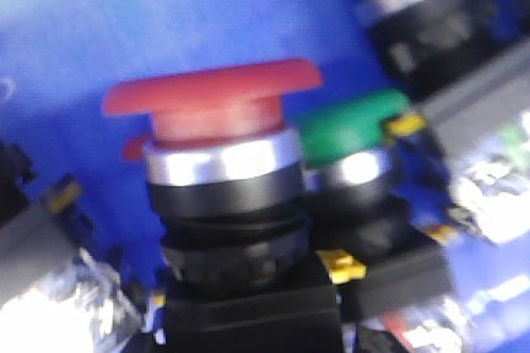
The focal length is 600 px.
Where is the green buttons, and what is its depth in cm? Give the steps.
Pixel: (347, 123)
Opposite edges: (346, 103), (362, 150)
Size in the image = √((362 − 346)² + (150 − 103)²) = 50 px
Physical size ≈ 1.2 cm
Distance from the camera = focal length × physical size / size in the image = 600 × 1.2 / 50 = 14.4 cm
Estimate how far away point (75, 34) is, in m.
0.156
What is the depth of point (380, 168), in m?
0.141
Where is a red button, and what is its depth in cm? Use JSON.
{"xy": [218, 106], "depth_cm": 10.0}
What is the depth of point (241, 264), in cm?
11.1
